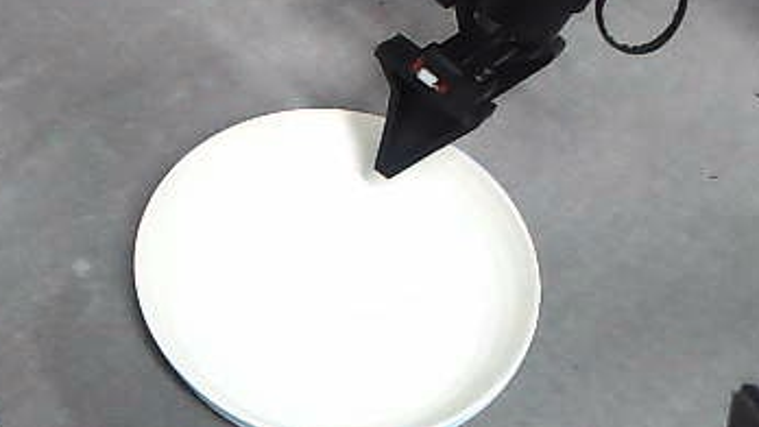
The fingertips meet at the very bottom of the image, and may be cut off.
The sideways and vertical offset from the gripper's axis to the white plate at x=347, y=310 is 0.4 in left and 6.6 in down.
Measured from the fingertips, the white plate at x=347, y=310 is 15.0 in away.
